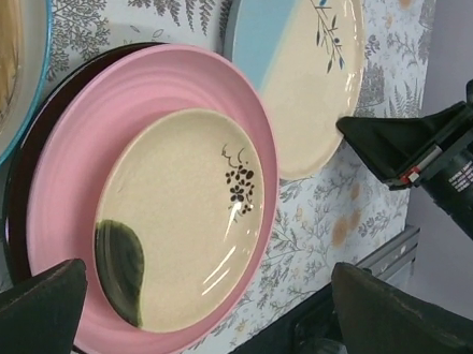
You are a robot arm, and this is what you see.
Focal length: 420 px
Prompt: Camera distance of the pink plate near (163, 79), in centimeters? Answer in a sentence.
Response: I'd say 24 cm.

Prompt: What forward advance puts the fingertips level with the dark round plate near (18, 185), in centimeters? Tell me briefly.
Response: 5 cm ahead.

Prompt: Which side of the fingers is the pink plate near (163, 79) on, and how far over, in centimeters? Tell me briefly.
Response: Should be 3 cm to the left.

